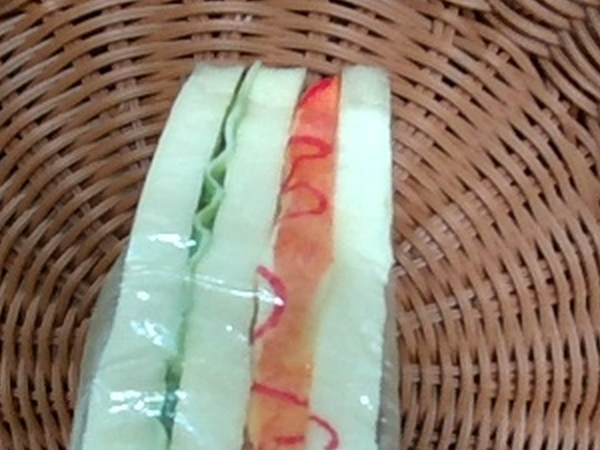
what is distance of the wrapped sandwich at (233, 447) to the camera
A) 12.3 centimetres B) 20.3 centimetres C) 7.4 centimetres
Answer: A
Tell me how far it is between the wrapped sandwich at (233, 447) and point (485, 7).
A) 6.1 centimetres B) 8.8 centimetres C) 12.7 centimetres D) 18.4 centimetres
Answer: C
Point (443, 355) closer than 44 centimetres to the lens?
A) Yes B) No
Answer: A
